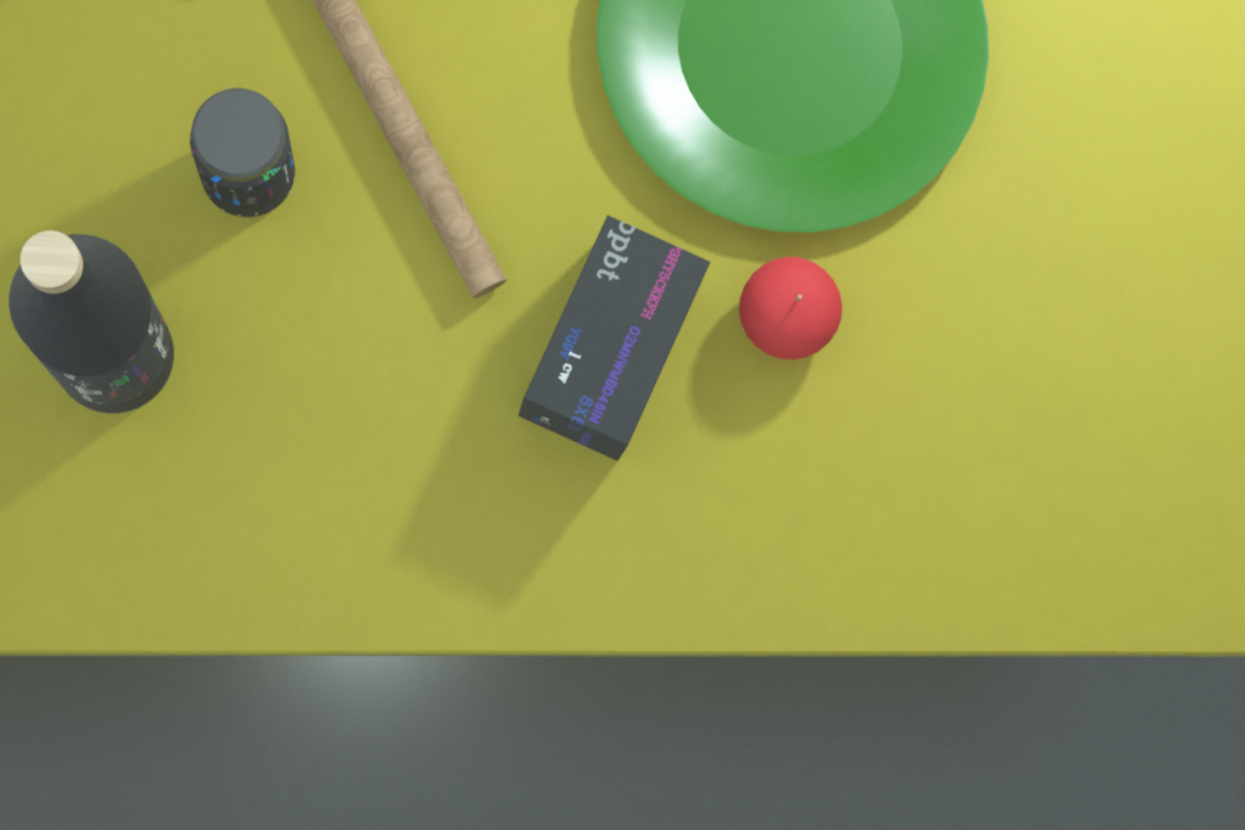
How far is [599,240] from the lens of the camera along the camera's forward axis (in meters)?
1.612

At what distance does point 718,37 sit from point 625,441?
295 mm

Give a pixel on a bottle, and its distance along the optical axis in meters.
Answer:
(90, 321), 1.433 meters

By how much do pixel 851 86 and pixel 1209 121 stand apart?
0.793 ft

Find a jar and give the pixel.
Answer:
(242, 153)

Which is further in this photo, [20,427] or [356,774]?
[356,774]

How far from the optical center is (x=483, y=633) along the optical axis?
64.90 inches

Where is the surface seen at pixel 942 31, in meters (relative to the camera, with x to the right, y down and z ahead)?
(0.211, -0.252, 1.717)

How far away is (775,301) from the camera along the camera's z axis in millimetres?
1634

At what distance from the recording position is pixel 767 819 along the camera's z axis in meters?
2.368

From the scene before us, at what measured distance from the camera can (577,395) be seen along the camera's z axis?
1598mm

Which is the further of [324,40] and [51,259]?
[324,40]

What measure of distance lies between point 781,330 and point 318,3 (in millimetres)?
366

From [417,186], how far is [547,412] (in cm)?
17.8

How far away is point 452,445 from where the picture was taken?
166.4cm

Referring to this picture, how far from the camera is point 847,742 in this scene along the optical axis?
7.822 ft

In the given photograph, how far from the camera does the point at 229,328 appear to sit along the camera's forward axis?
1.663 metres

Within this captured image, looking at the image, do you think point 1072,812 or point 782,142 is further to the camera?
point 1072,812

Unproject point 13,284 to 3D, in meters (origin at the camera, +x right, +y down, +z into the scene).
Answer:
(-0.342, -0.073, 1.464)
